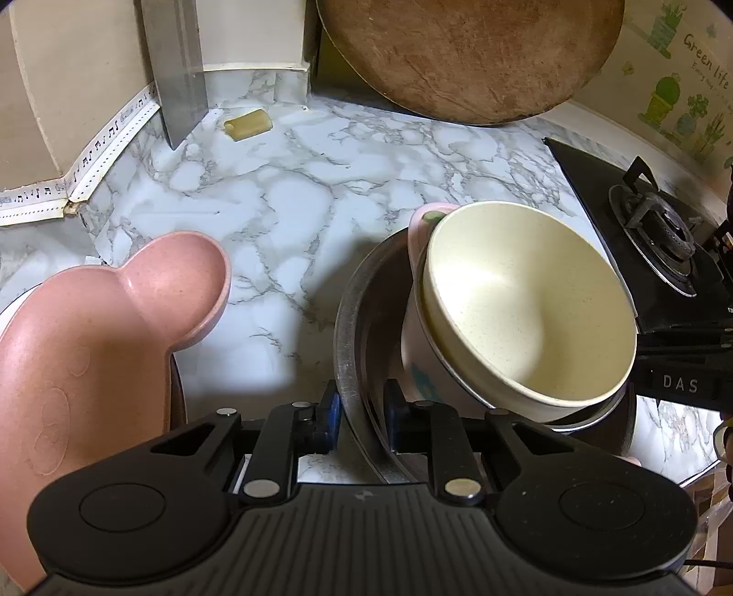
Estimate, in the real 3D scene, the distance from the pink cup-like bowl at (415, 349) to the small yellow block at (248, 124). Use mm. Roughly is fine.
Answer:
311
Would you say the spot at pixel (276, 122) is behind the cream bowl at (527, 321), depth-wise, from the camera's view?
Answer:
yes
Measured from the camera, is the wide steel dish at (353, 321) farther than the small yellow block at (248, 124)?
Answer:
no
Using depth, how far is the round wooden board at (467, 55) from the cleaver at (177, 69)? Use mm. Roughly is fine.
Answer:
323
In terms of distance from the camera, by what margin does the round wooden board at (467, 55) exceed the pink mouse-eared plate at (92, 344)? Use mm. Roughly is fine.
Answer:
156
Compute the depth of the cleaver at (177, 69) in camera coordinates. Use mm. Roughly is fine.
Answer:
250
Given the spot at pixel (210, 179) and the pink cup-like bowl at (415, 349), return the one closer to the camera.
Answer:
pink cup-like bowl at (415, 349)
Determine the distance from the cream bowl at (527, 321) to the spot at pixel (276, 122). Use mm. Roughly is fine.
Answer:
334
